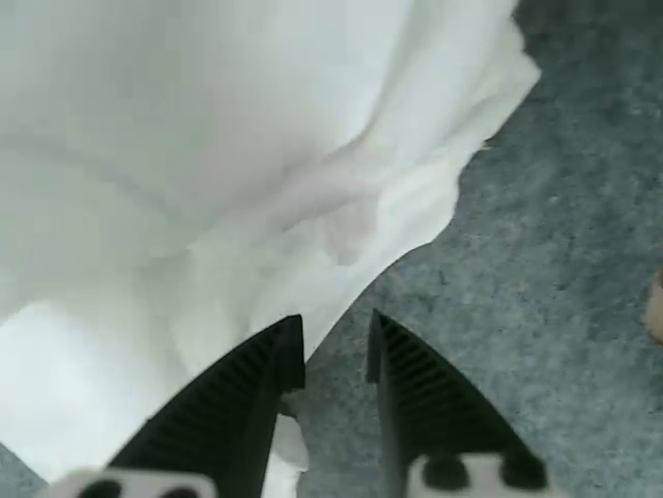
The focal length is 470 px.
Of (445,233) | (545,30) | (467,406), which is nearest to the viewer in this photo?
(467,406)

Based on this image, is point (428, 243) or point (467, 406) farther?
point (428, 243)

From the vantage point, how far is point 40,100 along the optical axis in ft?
0.477

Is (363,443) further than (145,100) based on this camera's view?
Yes

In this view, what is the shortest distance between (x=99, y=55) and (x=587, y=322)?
18.7cm

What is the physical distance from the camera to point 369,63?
13.9 centimetres

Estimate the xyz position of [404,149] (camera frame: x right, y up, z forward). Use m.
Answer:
(0.023, 0.031, 0.145)

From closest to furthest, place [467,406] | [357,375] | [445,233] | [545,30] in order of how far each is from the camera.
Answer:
[467,406], [545,30], [445,233], [357,375]

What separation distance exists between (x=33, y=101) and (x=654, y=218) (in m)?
0.204

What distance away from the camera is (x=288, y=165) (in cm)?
15.2

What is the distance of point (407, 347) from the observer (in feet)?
0.382

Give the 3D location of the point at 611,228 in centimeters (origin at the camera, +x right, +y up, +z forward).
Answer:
(9.5, 0.7, 15.8)

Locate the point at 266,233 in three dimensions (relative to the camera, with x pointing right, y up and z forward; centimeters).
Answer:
(-2.2, 0.5, 16.1)

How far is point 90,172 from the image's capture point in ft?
0.505

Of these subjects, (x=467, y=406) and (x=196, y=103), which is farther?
(x=196, y=103)

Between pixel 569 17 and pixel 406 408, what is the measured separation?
0.119 meters

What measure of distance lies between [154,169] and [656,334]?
190 millimetres

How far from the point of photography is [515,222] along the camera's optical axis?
15.8 cm

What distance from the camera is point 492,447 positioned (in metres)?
0.082

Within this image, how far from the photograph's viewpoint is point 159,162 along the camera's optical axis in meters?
0.152

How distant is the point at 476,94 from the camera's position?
13.7 centimetres

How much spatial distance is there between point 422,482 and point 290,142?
0.107 m

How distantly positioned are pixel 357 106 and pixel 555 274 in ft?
0.298
